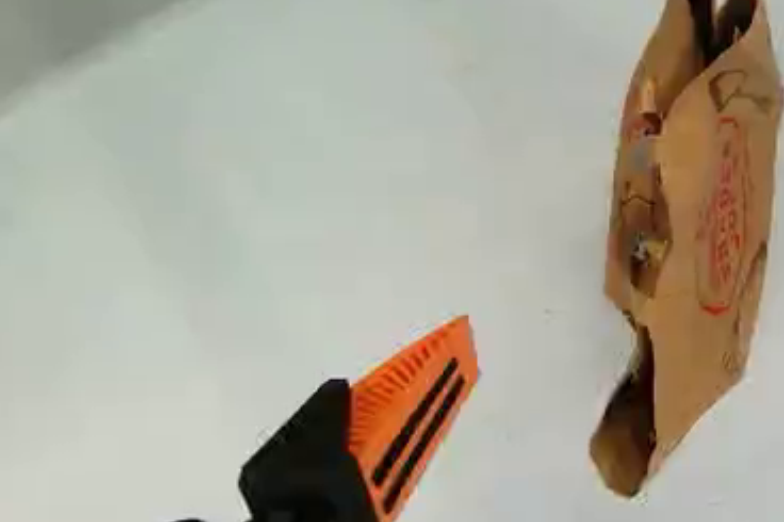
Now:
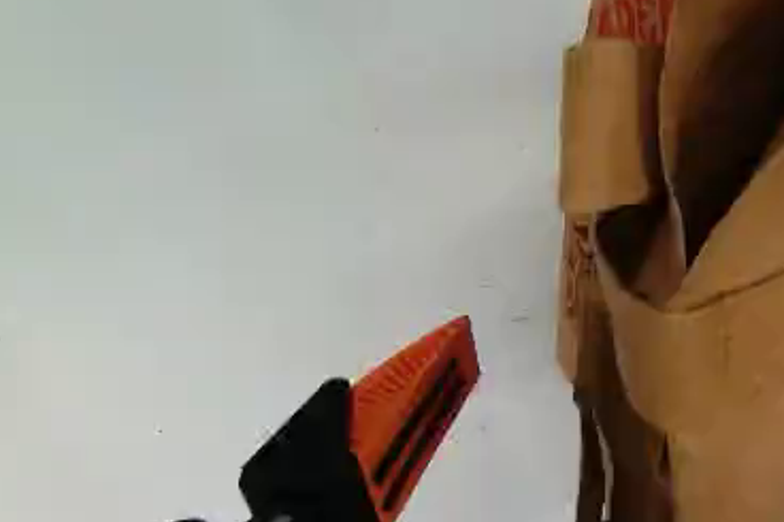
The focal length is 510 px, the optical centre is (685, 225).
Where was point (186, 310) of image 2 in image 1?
[392, 258]
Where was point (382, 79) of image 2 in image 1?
[517, 128]
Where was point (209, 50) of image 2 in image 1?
[429, 113]
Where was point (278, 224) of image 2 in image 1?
[452, 207]
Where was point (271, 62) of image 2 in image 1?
[460, 120]
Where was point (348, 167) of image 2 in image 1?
[494, 175]
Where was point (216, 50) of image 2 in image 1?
[432, 113]
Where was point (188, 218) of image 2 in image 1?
[403, 204]
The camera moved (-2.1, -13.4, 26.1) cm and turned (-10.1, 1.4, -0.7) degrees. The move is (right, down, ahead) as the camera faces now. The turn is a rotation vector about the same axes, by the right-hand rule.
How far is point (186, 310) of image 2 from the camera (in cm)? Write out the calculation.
Same point in image 1: (392, 258)
Lens distortion: too large to triangulate
Depth: about 35.9 cm
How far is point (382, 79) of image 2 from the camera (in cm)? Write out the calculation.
Same point in image 1: (517, 128)
Lens distortion: small
With the camera's turn undone = (517, 128) rotated by (10.1, -1.4, 0.7) degrees = (496, 27)
Parallax in x = 496 - 382 = 114 px
Pixels from centre = 496 - 685 = -189 px
Depth = (focal length * move right - pixels from centre * move ahead) / parallax = (510 * (-2.1) - (-189) * 26.1) / 114 = (-1071 - (-4932.9)) / 114 = 3861.9 / 114 = 33.9 cm
